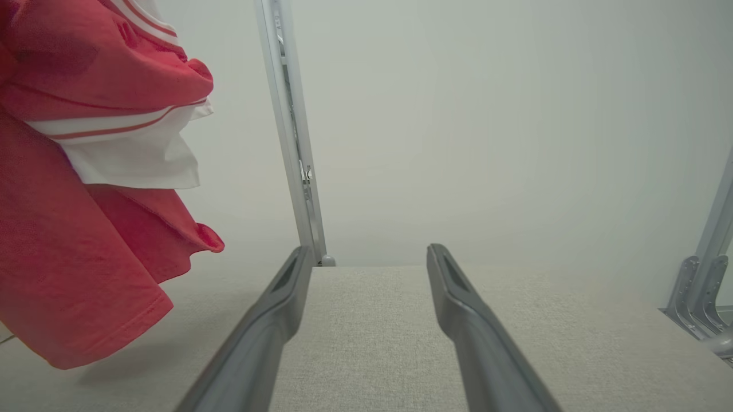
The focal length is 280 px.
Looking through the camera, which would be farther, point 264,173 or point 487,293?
point 264,173

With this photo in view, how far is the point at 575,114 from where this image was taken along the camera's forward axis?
1.935 feet

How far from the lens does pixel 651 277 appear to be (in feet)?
2.23

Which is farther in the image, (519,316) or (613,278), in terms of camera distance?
(613,278)

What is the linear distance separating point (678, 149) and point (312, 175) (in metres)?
0.82

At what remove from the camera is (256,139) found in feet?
2.33

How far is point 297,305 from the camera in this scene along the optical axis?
0.273 ft

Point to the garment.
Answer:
(74, 258)

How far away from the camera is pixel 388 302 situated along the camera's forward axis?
37.0 centimetres

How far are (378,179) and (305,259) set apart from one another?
632mm

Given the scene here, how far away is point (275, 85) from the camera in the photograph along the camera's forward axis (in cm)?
66.1

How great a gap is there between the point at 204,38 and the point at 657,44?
3.135 ft

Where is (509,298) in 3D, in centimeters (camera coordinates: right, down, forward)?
(18.3, 8.9, 36.0)

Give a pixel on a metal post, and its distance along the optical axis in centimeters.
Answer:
[291,143], 70.8 centimeters

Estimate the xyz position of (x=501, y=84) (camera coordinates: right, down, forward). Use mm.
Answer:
(287, -309, 595)

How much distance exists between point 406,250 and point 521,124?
40.4cm

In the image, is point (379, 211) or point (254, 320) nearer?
point (254, 320)

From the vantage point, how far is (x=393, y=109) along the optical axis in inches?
25.53

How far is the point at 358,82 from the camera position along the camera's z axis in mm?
640
